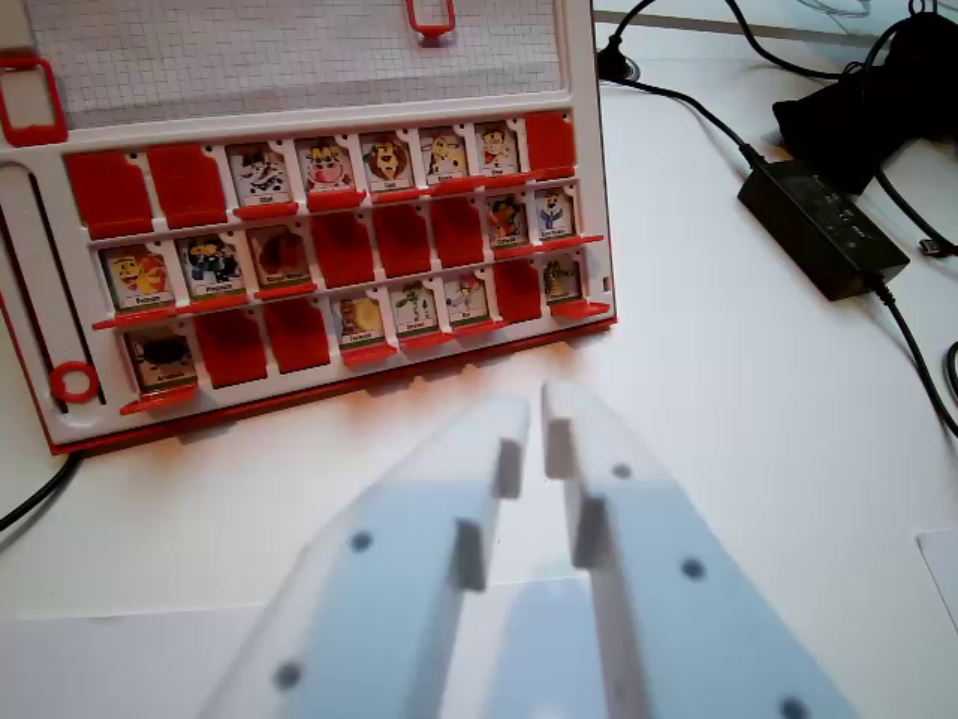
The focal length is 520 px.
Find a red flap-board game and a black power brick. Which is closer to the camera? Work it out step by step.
Red flap-board game: pixel (267, 205), depth ≈ 25.2 cm
Black power brick: pixel (846, 255), depth ≈ 36.4 cm
Compare the depths: 25.2 < 36.4
Closer: red flap-board game
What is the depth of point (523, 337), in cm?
31.8
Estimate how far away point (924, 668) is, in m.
0.242
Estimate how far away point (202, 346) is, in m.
0.258
